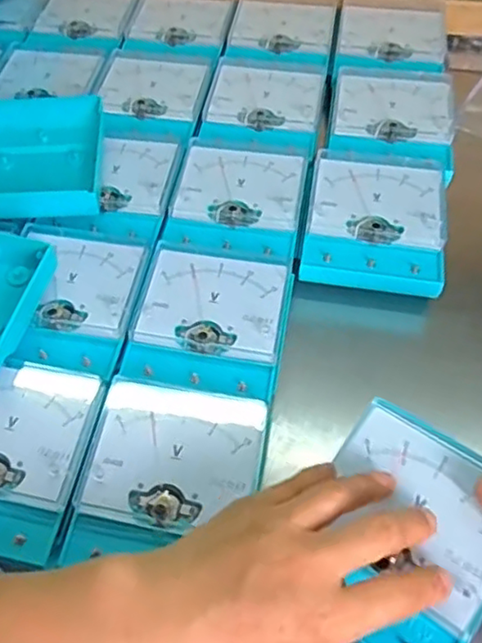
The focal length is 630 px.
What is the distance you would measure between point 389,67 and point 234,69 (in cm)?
14.0

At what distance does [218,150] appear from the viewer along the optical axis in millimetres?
513

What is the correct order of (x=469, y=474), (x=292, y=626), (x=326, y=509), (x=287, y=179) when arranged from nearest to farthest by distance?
(x=292, y=626), (x=326, y=509), (x=469, y=474), (x=287, y=179)

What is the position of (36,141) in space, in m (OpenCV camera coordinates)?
(-0.168, -0.147, 0.501)

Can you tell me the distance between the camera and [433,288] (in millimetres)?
452

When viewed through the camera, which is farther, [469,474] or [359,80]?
[359,80]

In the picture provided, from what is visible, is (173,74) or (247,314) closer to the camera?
(247,314)

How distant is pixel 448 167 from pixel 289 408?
0.784ft

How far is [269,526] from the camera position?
0.288 meters

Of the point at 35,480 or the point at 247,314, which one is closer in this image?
the point at 35,480

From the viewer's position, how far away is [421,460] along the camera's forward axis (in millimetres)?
356

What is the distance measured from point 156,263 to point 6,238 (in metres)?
0.107

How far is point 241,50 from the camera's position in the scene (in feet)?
1.964

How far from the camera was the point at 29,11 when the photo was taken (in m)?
0.626

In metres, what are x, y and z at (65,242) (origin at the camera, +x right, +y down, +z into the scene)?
(-0.131, -0.059, 0.458)

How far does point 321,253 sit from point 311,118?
14.3 centimetres

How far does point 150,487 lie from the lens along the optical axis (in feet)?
1.159

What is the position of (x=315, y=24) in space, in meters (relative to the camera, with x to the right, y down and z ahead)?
(0.070, -0.285, 0.612)

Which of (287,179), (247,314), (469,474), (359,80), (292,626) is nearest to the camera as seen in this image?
(292,626)

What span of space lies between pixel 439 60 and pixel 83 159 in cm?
33.6

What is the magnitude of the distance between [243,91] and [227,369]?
0.281 m

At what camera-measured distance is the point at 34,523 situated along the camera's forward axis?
0.342 m

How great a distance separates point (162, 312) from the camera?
0.424 m
